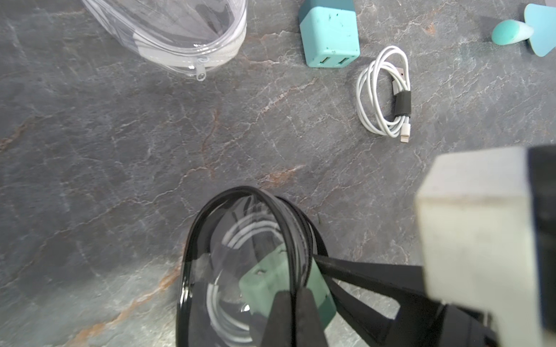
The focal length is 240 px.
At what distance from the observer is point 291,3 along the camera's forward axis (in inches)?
7.77

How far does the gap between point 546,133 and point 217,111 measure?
1.546 feet

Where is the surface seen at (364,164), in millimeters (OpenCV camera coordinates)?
(78, -8, 214)

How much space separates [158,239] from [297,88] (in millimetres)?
142

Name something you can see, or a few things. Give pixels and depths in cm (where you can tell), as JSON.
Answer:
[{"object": "loose teal adapter", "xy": [328, 27], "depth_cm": 17.7}, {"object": "open black-rimmed case", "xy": [188, 254], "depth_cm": 15.2}, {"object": "clear white-rimmed case", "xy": [170, 5]}, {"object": "coiled cable", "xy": [385, 94]}]

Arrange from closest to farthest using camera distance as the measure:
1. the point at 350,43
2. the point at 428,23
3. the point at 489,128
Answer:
the point at 350,43, the point at 428,23, the point at 489,128

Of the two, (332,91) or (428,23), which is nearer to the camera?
(332,91)

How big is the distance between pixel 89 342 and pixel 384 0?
34.3cm

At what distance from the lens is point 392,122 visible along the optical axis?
217 millimetres

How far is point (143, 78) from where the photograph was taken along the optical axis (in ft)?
0.509

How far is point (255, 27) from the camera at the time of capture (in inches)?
7.26

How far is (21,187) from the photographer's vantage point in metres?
0.132

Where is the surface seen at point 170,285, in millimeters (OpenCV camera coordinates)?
(-66, 65, 154)

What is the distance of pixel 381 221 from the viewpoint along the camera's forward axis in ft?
0.711

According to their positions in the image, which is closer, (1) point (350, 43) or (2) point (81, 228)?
(2) point (81, 228)

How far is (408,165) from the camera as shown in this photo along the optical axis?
0.234m

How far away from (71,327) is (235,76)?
0.170 meters

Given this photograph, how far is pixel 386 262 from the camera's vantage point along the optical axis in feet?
0.708
